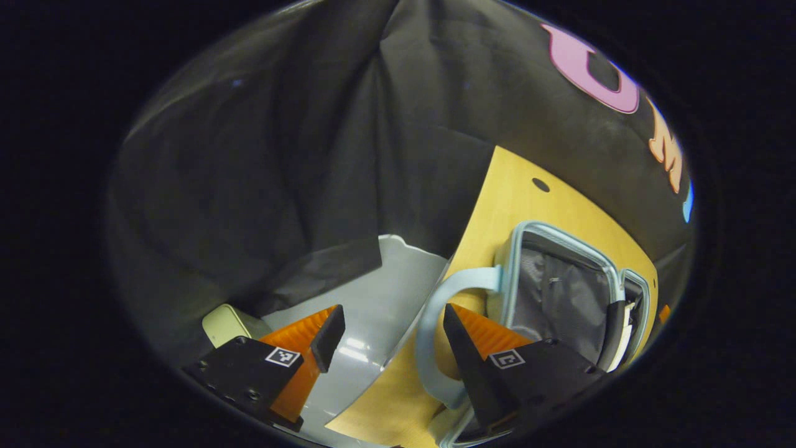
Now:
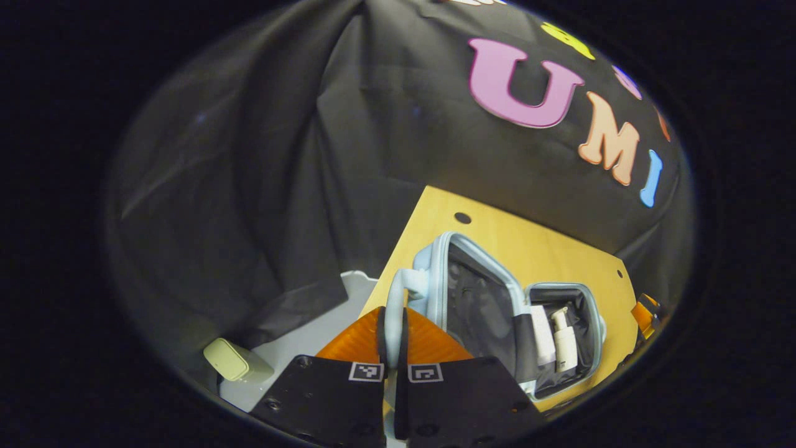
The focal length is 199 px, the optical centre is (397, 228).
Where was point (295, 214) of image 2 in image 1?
[339, 159]
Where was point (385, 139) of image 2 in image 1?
[457, 87]
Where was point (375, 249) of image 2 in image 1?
[422, 212]
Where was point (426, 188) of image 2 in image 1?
[496, 149]
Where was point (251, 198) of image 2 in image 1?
[288, 131]
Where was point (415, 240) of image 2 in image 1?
[495, 200]
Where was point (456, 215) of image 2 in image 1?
[534, 181]
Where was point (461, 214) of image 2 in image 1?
[539, 181]
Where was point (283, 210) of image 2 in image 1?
[326, 151]
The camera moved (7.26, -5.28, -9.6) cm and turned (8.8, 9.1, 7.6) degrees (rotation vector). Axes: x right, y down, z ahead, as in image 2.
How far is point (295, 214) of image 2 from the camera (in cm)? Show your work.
In image 1: (339, 159)
Lens distortion: too large to triangulate
Estimated depth ≈ 53.5 cm
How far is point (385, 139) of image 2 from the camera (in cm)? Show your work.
In image 1: (457, 87)
Lens distortion: too large to triangulate
Estimated depth ≈ 52.6 cm
